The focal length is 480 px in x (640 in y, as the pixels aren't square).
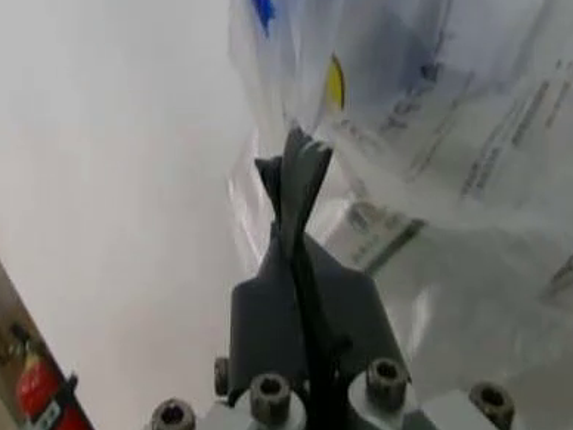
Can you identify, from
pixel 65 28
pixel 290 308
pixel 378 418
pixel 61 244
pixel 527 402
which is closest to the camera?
pixel 378 418

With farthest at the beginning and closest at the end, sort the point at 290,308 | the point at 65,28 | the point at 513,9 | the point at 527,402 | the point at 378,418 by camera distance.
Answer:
the point at 65,28
the point at 527,402
the point at 513,9
the point at 290,308
the point at 378,418

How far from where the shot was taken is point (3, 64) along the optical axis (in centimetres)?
71.2

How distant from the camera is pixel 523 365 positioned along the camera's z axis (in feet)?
1.47

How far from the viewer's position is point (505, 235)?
44.1 cm

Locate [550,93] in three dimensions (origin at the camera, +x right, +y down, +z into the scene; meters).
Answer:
(0.221, -0.076, 0.428)

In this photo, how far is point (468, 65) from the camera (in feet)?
1.43

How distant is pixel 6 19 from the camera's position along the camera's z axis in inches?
26.88

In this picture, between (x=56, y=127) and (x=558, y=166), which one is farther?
(x=56, y=127)

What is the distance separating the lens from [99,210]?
2.383ft

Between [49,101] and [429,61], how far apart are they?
1.792 ft

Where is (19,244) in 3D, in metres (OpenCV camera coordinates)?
(-0.486, 0.039, 0.828)

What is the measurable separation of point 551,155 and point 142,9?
0.47 metres

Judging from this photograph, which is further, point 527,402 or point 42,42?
point 42,42

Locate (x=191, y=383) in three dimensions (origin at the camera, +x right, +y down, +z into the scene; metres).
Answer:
(-0.156, 0.207, 0.763)

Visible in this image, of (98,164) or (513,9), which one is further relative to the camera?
(98,164)

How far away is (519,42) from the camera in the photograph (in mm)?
428

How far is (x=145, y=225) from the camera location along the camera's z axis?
70.1 cm

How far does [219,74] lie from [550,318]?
1.310 ft

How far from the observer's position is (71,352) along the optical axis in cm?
86.3

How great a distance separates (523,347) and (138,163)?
50.3 centimetres

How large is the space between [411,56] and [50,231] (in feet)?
2.06

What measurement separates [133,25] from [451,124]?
398 millimetres
